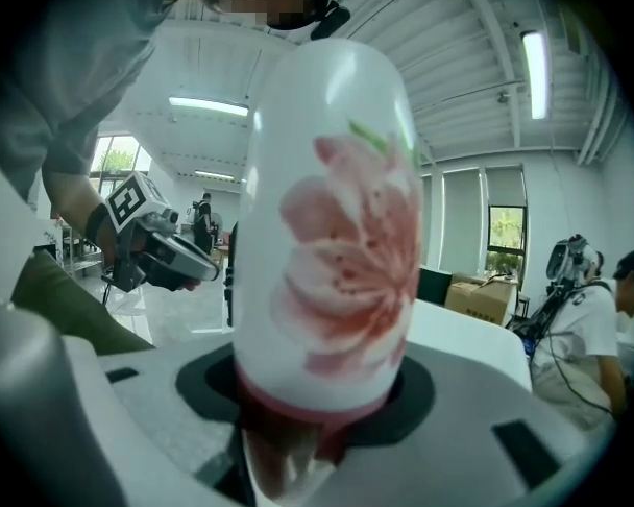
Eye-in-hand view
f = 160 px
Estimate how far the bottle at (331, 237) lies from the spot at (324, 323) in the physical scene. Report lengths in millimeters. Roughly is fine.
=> 22 millimetres
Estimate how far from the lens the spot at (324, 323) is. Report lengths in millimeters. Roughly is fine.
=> 38 millimetres
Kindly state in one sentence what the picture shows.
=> The picture shows a close view of a white cylindrical container with a pink floral design in a bright indoor workspace where several people are present.
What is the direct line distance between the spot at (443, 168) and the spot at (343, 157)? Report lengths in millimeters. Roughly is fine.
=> 3920 millimetres
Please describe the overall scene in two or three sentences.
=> A white cylindrical object decorated with a large pink flower stands in the foreground, between the grey and black parts of what appears to be a gripper. Behind it is a bright white room with ceiling lights, windows and a cardboard box. Several people are present, including one at the left holding a device with a black-and-white square marker and one at the right wearing a white shirt and equipment on the back.
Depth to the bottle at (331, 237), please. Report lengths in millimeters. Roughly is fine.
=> 38 millimetres
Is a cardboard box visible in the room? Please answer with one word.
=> Yes
